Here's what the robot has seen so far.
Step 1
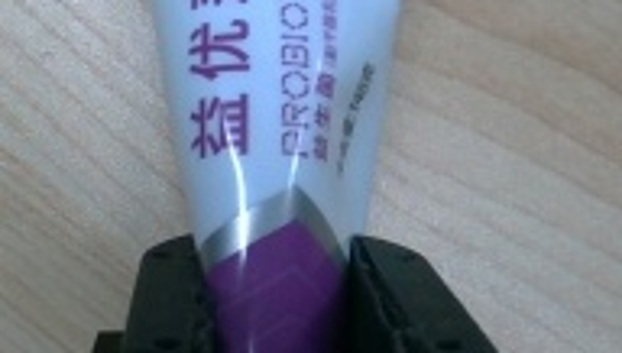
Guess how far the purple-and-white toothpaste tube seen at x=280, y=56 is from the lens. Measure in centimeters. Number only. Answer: 8.7
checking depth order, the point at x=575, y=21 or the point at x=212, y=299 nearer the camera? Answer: point at x=212, y=299
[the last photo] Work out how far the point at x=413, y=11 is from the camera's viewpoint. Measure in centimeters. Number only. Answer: 12.2
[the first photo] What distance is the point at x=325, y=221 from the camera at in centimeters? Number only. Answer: 8.7
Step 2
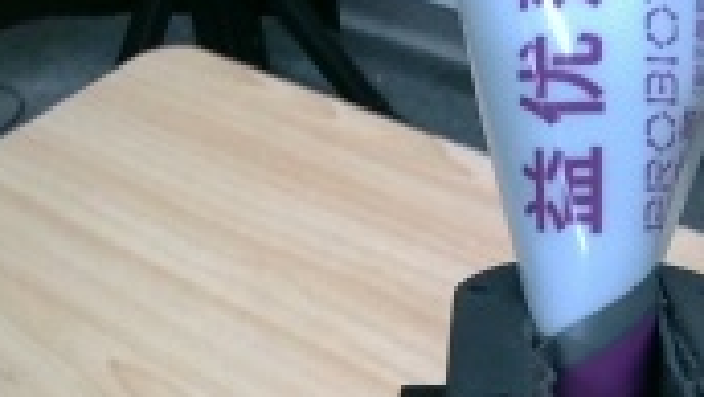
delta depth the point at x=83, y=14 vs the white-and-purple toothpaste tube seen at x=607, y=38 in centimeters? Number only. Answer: 153.9
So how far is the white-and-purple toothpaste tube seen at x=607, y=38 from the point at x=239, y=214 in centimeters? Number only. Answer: 34.1
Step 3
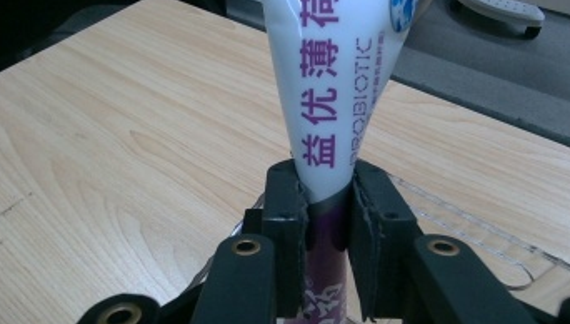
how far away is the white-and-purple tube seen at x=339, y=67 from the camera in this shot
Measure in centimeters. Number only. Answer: 7.5
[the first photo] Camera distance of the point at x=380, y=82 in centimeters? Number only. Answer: 9.5
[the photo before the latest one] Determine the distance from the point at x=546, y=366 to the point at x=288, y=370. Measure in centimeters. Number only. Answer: 26.1
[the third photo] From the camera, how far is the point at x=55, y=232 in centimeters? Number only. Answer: 23.2
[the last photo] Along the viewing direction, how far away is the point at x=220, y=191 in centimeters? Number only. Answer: 25.4
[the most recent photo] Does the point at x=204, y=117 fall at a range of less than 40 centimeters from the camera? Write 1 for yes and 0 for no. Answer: 1
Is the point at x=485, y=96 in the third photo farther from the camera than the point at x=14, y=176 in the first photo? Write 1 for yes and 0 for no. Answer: 1
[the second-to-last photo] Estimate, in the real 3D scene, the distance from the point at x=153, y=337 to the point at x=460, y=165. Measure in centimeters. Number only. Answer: 15.9
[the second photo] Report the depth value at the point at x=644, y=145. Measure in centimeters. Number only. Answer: 8.2
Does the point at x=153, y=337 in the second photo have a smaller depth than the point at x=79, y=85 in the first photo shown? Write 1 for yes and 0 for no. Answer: 0
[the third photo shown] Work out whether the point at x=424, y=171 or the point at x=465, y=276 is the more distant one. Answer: point at x=424, y=171
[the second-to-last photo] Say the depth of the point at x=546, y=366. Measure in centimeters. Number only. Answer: 8.5
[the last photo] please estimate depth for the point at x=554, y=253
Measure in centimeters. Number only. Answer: 22.8
